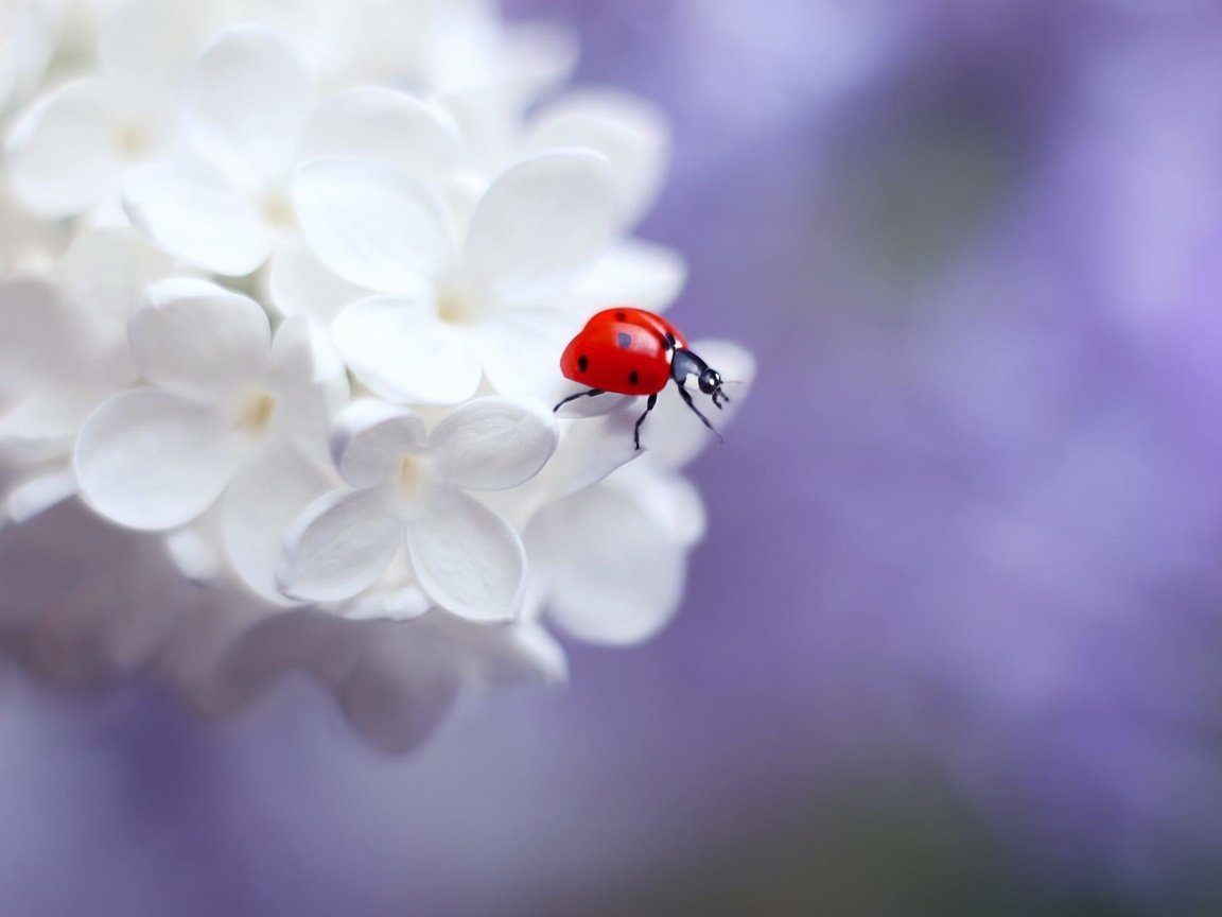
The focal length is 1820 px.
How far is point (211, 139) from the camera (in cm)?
8.4
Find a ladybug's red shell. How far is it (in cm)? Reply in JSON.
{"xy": [622, 352], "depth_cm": 8.0}
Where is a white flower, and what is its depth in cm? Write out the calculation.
Position in the image: (457, 272)
Edges: (328, 266), (609, 244)
Span in the image = sqrt((609 - 328)**2 + (266 - 244)**2) = 282 px
Real span ~ 1.3 cm
Distance = focal length * real span / span in the image = 1820 * 1.3 / 282 = 8.4 cm
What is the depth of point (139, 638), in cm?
9.3
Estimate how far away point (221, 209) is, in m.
0.082
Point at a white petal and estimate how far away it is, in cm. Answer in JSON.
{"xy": [154, 459], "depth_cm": 8.1}
